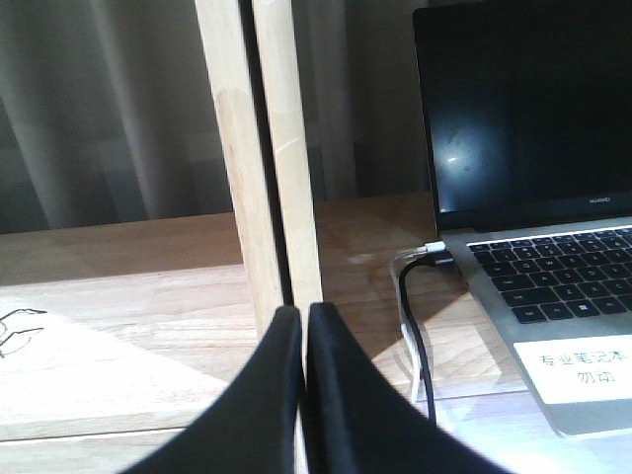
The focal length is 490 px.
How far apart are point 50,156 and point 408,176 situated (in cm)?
46.8

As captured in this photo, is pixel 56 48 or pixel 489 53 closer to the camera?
pixel 489 53

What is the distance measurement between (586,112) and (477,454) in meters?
0.487

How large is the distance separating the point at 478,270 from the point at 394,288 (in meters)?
0.070

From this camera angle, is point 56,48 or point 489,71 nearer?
point 489,71

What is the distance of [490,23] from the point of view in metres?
0.464

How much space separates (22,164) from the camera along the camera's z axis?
25.29 inches

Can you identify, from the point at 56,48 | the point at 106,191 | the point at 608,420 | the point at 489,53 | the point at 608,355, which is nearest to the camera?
the point at 608,420

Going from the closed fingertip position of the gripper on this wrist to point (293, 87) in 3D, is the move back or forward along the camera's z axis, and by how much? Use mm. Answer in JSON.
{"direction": "forward", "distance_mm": 81}

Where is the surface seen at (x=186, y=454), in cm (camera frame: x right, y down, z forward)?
(-1.5, 2.9, 6.1)

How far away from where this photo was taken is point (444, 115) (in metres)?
0.468

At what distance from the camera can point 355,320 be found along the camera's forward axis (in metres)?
0.385

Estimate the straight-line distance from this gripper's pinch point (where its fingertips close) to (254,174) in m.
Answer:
0.111

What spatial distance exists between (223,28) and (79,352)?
30.7cm

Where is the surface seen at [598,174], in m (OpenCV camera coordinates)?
(0.278, -0.042, 0.468)

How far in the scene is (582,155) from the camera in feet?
1.533

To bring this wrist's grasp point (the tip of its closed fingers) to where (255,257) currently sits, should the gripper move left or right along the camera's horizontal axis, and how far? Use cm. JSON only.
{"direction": "left", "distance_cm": 2.5}

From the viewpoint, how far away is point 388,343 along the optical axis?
356 millimetres

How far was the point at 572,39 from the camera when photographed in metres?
0.461

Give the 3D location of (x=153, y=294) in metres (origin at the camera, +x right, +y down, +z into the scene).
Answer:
(-0.142, 0.072, 0.459)

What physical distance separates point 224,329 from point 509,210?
285 mm

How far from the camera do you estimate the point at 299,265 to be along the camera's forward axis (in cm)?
23.9

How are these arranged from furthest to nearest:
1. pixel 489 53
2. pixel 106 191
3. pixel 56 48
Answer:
pixel 106 191 → pixel 56 48 → pixel 489 53

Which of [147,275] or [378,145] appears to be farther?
[378,145]

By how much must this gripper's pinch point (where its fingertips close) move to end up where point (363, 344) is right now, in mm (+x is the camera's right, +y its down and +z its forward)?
(42, 62, 238)

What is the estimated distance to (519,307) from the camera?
14.04 inches

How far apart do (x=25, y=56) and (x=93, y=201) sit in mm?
194
